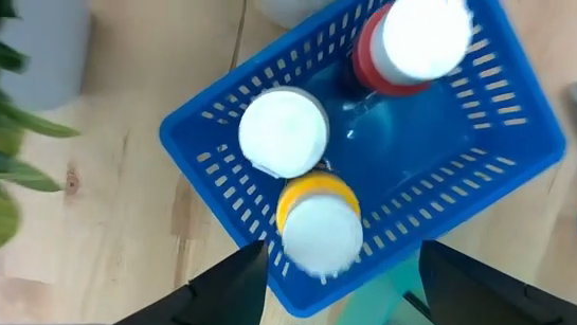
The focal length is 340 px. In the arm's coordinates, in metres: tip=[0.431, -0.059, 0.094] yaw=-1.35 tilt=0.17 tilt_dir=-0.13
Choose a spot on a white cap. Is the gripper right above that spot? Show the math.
White cap: at (285, 120)
Going straight down, the gripper lands at: (345, 249)
Offset right in the image ≈ -0.019 m
Offset up in the image ≈ 0.042 m
Image right, in the arm's axes = (cos(yaw), sin(yaw)) = (cos(-1.35), sin(-1.35)) = (0.219, -0.976)
Image up, in the arm's axes = (-sin(yaw), cos(yaw)) = (0.976, 0.219)
Move = offset right × image right + offset up × image up = -0.019 × (0.219, -0.976) + 0.042 × (0.976, 0.219) = (0.037, 0.028) m
Goal = tip + move = (0.431, -0.059) + (0.037, 0.028) = (0.468, -0.031) m
Distance to move = √(0.037² + 0.028²) = 0.046 m
Lined up (within 0.02 m)? 0.046 ≥ 0.02, so no
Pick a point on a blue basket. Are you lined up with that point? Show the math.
Blue basket: at (431, 154)
Going straight down, the gripper lands at: (345, 249)
Offset right in the image ≈ 0.067 m
Offset up in the image ≈ 0.025 m
Image right, in the arm's axes = (cos(yaw), sin(yaw)) = (cos(-1.35), sin(-1.35)) = (0.219, -0.976)
Image up, in the arm's axes = (-sin(yaw), cos(yaw)) = (0.976, 0.219)
Move = offset right × image right + offset up × image up = 0.067 × (0.219, -0.976) + 0.025 × (0.976, 0.219) = (0.039, -0.060) m
Goal = tip + move = (0.431, -0.059) + (0.039, -0.060) = (0.470, -0.119) m
Distance to move = √(0.039² + (-0.060)²) = 0.072 m
Lined up (within 0.02 m)? 0.072 ≥ 0.02, so no
